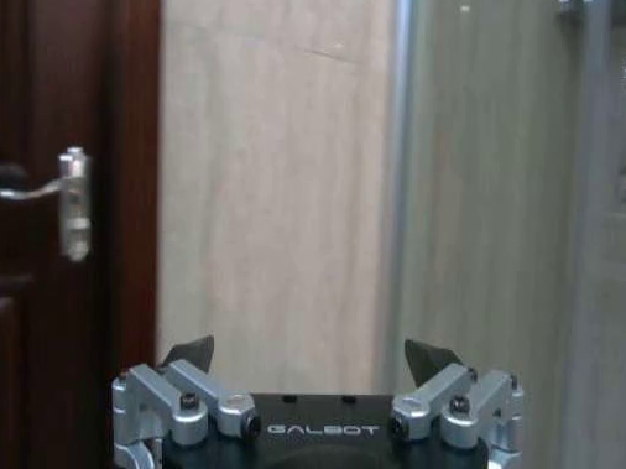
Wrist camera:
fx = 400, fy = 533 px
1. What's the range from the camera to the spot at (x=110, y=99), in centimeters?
62.3 cm
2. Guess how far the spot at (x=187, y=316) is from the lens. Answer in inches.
26.2 in
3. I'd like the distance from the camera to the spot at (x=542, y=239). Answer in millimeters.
639 mm
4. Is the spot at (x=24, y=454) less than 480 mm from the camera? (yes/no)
No
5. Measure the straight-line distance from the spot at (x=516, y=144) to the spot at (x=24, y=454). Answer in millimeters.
893 mm
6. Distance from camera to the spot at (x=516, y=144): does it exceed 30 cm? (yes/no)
Yes
